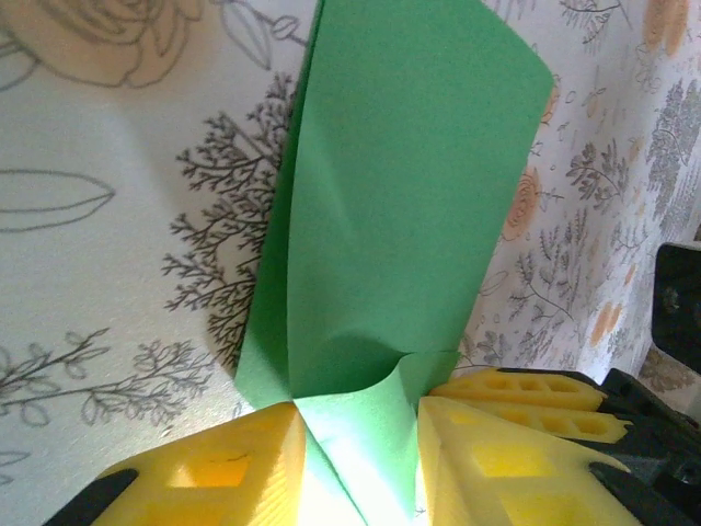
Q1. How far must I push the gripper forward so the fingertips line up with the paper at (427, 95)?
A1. About 1.8 in along the axis.

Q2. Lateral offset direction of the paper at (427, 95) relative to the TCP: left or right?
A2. Easy: right.

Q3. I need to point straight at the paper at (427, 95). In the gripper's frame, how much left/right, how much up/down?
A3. It's 0.7 in right and 2.5 in up.

